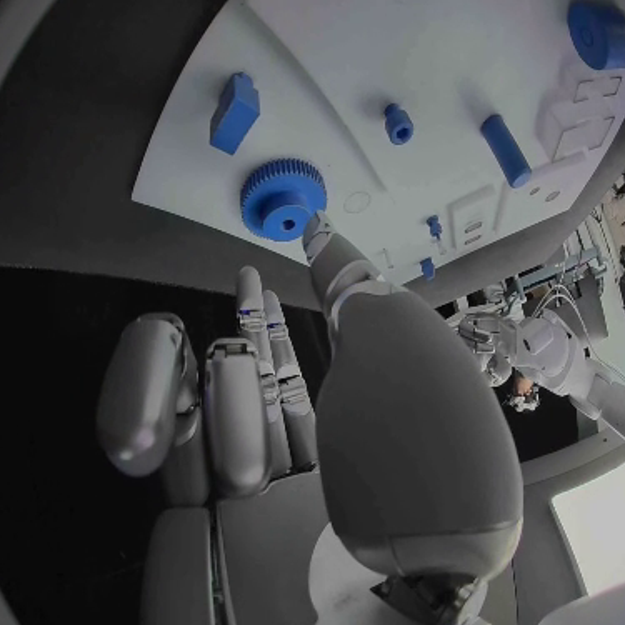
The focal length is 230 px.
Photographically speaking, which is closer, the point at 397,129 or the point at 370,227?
the point at 397,129

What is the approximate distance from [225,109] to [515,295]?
1564 mm

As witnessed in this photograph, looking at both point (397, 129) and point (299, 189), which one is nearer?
point (397, 129)

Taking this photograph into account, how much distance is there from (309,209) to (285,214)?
17mm

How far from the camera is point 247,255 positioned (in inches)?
8.78

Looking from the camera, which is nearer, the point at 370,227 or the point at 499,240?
the point at 370,227

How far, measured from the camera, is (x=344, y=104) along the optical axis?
3.54 inches

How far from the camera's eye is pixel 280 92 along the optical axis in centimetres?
9.1

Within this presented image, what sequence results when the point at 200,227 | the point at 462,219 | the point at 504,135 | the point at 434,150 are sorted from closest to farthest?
1. the point at 504,135
2. the point at 434,150
3. the point at 200,227
4. the point at 462,219

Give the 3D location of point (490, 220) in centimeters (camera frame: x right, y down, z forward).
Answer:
(21.8, -9.7, 21.7)

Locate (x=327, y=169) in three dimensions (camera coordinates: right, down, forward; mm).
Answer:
(9, -77, 140)

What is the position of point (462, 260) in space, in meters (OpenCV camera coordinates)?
(0.274, -0.082, 0.354)

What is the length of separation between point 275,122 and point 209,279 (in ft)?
0.55

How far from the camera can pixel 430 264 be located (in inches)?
11.72

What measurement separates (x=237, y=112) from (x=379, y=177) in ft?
0.33

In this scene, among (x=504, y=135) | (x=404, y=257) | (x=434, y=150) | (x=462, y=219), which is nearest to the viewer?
(x=504, y=135)

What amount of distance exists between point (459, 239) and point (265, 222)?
24.3cm

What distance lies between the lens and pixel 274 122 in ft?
0.34

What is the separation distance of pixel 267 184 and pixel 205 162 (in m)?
0.04

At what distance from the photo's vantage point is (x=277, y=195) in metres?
0.13

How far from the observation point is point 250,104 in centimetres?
7.2

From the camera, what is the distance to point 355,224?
0.663ft

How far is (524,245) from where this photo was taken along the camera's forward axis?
328mm
